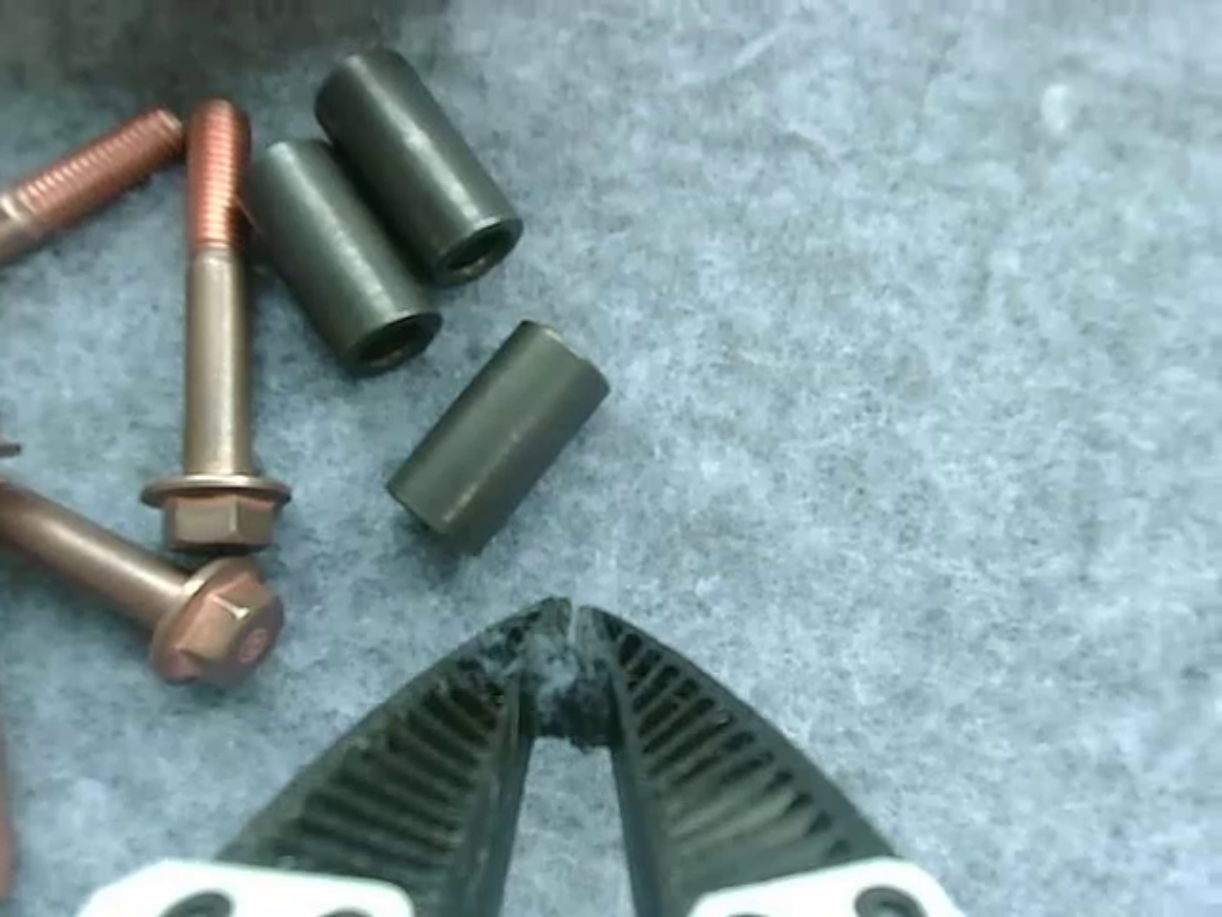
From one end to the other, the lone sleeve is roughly 3 centimetres.
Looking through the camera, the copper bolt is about 13 centimetres away.
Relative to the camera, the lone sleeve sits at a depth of 12 centimetres.
